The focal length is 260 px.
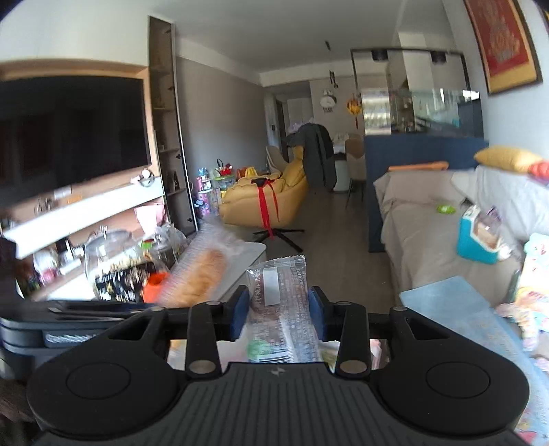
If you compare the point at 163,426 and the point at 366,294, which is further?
the point at 366,294

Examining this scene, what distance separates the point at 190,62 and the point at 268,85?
252.6 centimetres

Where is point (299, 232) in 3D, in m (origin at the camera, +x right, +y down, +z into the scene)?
(0.208, 0.007, 2.552)

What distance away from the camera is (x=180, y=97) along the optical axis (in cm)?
281.5

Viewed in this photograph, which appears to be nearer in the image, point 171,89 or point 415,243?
point 415,243

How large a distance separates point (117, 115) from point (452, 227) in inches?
107.26

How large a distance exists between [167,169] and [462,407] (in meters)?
2.960

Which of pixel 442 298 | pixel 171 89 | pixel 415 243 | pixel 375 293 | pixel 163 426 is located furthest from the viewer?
pixel 171 89

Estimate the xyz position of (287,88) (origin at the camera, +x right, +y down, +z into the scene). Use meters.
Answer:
(0.199, -3.225, 5.110)

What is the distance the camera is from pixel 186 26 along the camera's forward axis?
2.391m

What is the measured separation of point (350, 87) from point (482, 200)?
436.9cm

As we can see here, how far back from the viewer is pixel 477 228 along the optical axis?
707 mm

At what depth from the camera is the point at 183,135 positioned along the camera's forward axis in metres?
2.899

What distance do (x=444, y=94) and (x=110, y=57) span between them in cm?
289.0

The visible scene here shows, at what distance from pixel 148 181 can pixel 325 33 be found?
3.388m

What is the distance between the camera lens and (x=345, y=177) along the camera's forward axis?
3814mm

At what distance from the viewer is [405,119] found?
64.76 inches

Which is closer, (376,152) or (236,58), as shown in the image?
(376,152)

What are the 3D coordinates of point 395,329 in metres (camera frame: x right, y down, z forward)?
(0.039, 0.032, 0.074)

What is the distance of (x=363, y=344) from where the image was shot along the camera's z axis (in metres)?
0.066

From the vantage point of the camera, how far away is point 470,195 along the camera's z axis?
124.3cm

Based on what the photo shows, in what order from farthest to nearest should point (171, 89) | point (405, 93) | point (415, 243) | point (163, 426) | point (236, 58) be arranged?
point (236, 58) → point (171, 89) → point (405, 93) → point (415, 243) → point (163, 426)

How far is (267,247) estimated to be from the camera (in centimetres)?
221.3
